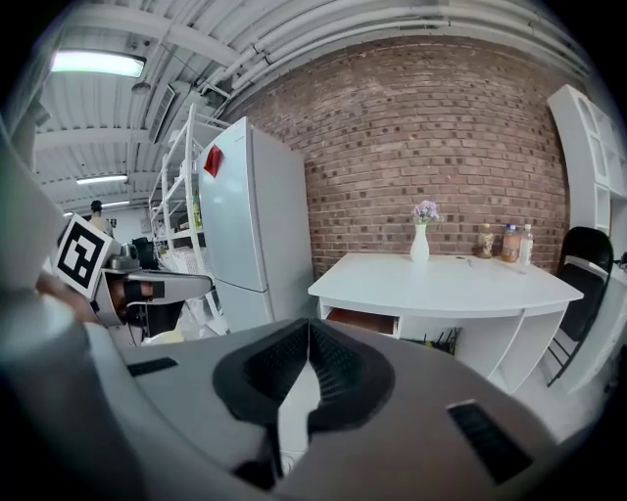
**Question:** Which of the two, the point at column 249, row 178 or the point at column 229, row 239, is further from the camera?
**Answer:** the point at column 229, row 239

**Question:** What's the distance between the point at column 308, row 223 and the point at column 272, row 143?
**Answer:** approximately 584 mm

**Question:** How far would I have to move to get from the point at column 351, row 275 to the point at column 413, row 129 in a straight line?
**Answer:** approximately 983 mm

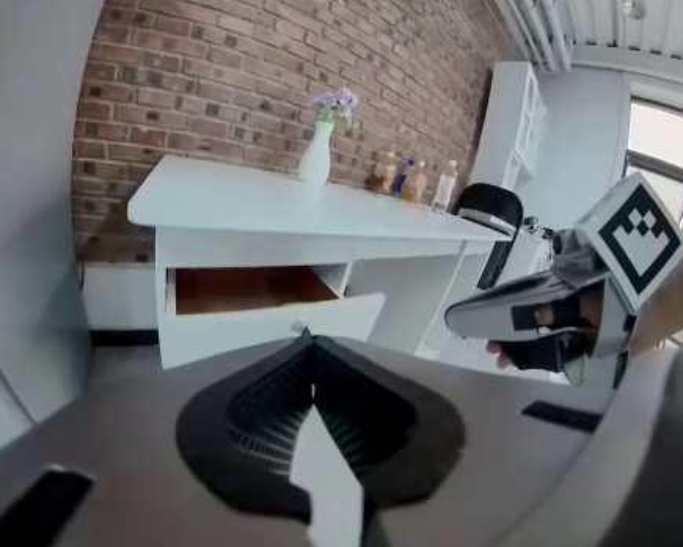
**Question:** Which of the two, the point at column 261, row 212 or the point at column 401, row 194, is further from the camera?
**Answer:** the point at column 401, row 194

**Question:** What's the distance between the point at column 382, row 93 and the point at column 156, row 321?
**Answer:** approximately 1350 mm

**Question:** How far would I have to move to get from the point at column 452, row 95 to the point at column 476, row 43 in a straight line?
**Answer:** approximately 532 mm

